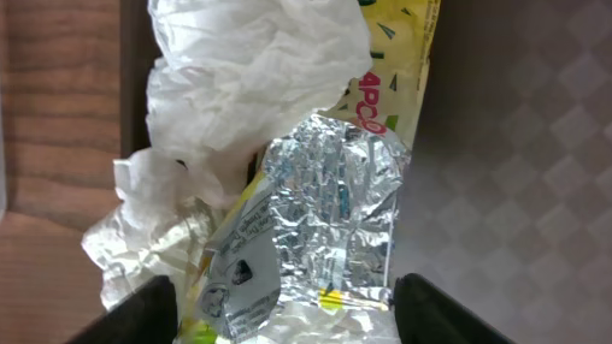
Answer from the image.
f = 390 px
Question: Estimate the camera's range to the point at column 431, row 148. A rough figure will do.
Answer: Around 149 mm

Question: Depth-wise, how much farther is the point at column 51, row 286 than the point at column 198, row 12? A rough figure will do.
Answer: Around 56 mm

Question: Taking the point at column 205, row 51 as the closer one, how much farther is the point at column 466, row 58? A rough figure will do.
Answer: Around 32 mm

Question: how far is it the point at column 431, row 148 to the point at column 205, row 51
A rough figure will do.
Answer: Around 89 mm

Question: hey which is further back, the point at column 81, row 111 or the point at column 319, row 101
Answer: The point at column 81, row 111

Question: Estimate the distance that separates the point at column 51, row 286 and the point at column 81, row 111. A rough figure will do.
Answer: Around 82 mm

